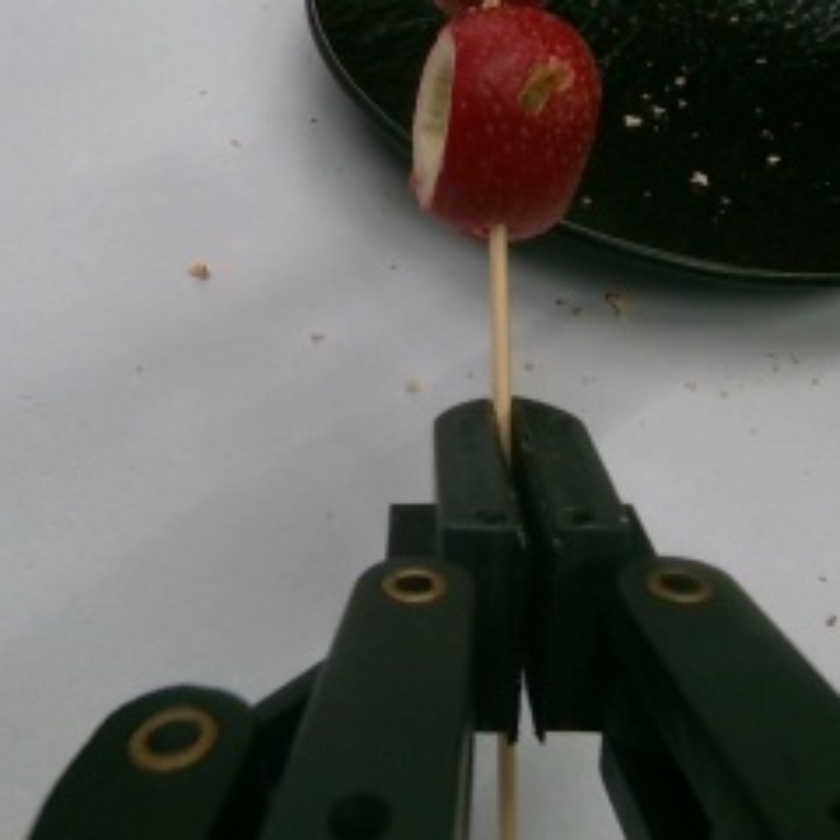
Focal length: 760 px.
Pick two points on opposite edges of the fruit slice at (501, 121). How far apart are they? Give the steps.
Real size ~ 2.3 cm
Opposite edges: (416, 104), (591, 139)
Apparent size = sqrt((591 - 416)**2 + (139 - 104)**2) = 178 px
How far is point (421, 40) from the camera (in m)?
0.211
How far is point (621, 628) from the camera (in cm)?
6.9
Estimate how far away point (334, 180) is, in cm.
19.5
